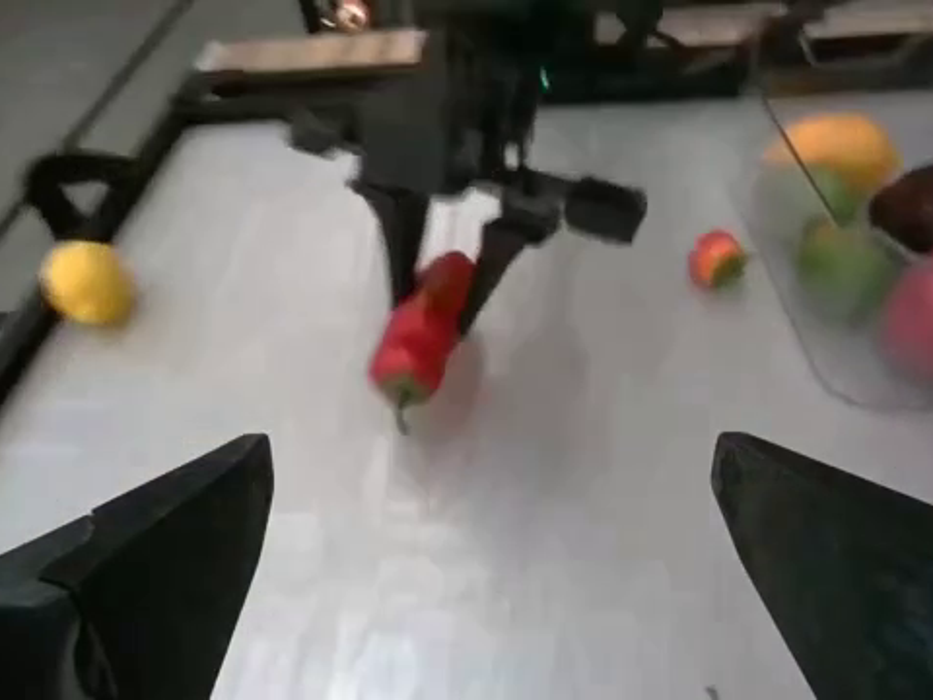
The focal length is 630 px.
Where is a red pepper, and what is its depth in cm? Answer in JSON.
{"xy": [422, 329], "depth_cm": 33.3}
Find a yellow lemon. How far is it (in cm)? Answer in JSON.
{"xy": [86, 279], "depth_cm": 41.5}
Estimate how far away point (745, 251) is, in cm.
41.7
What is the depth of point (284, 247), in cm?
47.4
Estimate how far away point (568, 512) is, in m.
0.313
